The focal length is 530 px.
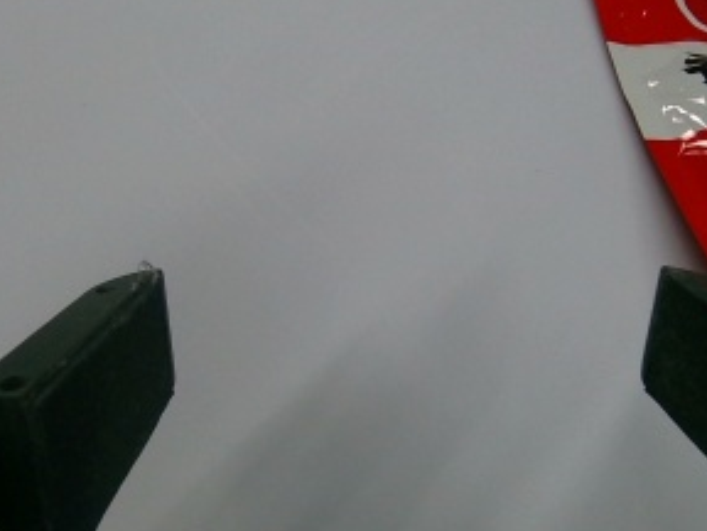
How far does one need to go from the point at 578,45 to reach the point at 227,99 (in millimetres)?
144

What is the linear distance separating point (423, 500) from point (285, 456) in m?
0.036

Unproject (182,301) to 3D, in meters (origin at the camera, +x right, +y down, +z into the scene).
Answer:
(-0.052, 0.011, 0.161)

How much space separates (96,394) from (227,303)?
0.090 m

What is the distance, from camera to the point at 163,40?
0.758ft

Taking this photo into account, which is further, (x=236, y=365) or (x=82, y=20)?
(x=82, y=20)

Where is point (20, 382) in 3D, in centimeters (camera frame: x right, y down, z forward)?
(-3.9, 1.4, 6.2)

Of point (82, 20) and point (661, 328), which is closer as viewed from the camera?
point (661, 328)

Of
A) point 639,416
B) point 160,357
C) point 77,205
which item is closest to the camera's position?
point 160,357

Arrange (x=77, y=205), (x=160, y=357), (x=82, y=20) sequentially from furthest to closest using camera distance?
(x=82, y=20) > (x=77, y=205) > (x=160, y=357)

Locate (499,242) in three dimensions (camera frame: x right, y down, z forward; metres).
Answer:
(0.046, -0.007, 0.168)

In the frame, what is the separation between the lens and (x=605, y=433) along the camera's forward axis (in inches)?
5.32

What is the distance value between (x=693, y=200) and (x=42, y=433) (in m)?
0.177

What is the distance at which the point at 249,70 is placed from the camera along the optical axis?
21.8 centimetres

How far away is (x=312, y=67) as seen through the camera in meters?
0.217

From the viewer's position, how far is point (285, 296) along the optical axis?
160 millimetres

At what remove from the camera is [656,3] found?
0.739 feet

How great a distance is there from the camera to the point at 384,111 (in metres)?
0.201

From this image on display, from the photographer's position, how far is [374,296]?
6.28 inches

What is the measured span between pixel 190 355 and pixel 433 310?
0.233 feet

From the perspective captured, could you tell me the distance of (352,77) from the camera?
8.38 inches

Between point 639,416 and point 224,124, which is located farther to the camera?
point 224,124
